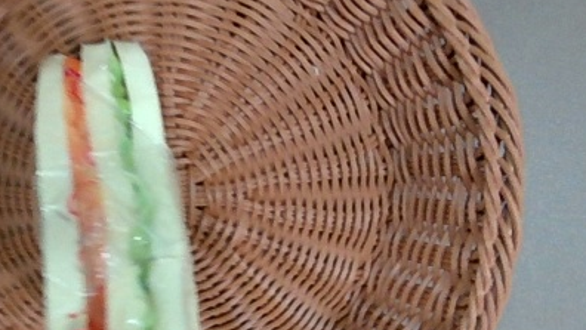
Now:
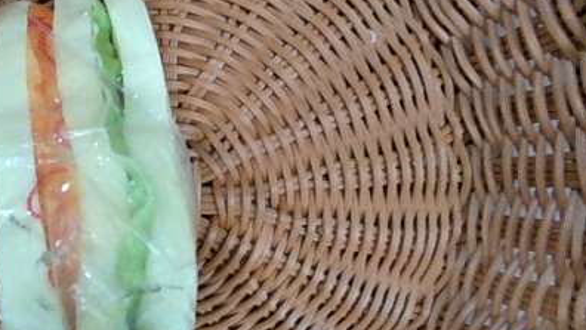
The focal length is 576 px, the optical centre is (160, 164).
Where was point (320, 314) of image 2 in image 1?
[287, 278]
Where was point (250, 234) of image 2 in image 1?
[232, 219]
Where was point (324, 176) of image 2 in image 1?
[285, 174]
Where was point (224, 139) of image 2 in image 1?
[210, 150]
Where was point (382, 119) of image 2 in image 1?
[325, 131]
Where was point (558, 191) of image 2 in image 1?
[448, 179]
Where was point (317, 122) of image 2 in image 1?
[278, 134]
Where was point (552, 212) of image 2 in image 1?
[445, 194]
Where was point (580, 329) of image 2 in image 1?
[465, 274]
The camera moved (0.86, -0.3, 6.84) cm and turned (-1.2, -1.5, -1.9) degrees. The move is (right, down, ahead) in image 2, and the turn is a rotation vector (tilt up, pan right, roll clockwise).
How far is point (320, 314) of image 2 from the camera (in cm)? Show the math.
Match in image 1: (287, 278)
Lens distortion: small
With the camera's turn undone = (287, 278) rotated by (1.2, 1.5, 1.9) degrees = (299, 271)
Shift in y = 271 - 314 = -43 px
Pixels from centre = 271 - 164 = 107 px
Depth = (focal length * move down - pixels from centre * move ahead) / shift = (576 * (-0.3) - 107 * 6.84) / (-43) = (-172.8 - 731.88) / (-43) = -904.68 / (-43) = 21.0 cm
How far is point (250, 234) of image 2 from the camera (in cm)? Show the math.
Match in image 1: (232, 219)
Lens distortion: small
With the camera's turn undone = (232, 219) rotated by (1.2, 1.5, 1.9) degrees = (246, 210)
Shift in y = 210 - 234 = -24 px
Pixels from centre = 210 - 164 = 46 px
Depth = (focal length * move down - pixels from centre * move ahead) / shift = (576 * (-0.3) - 46 * 6.84) / (-24) = (-172.8 - 314.64) / (-24) = -487.44 / (-24) = 20.3 cm
